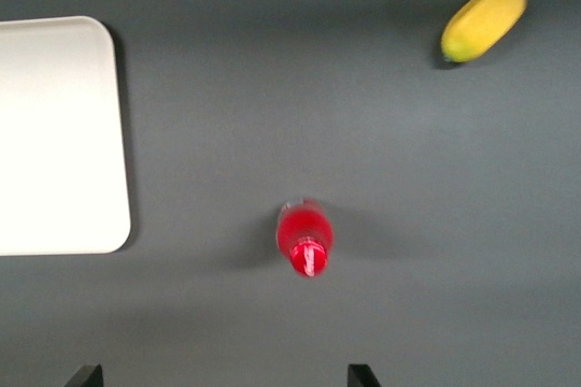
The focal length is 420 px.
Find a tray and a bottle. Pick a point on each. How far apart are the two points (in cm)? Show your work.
Tray: at (5, 137), depth ~ 48.7 cm
Bottle: at (307, 238), depth ~ 31.7 cm
Offset in the image plane ~ 35.1 cm
Depth offset = 48.7 - 31.7 = 17.0 cm
Distance = sqrt(offset in the image plane**2 + depth offset**2) = sqrt(35.1**2 + 17.0**2) = 39.0 cm
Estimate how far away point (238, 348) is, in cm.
51.8
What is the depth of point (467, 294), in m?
0.488
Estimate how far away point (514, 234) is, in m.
0.472
